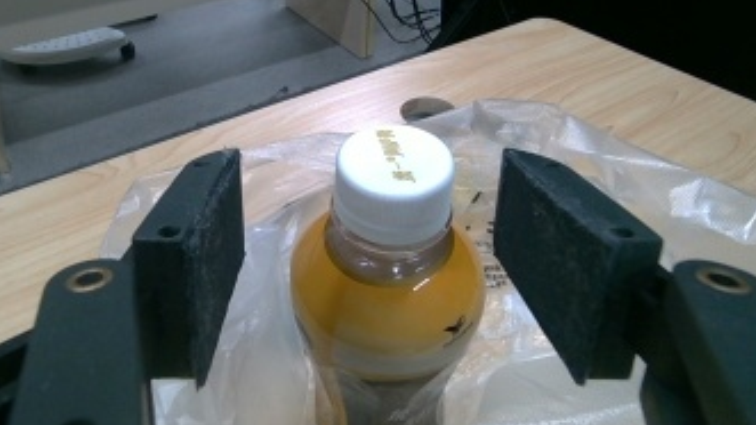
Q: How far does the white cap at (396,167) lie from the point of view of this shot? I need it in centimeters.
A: It's roughly 12.1 cm from the lens.
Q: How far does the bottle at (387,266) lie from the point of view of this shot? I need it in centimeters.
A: It's roughly 12.7 cm from the lens.
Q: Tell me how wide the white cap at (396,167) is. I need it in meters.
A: About 0.027 m, judging by the image.
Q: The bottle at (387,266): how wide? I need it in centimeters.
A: Best guess: 5.3 cm.
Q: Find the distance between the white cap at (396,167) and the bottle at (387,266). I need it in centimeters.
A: That's roughly 2.6 cm.
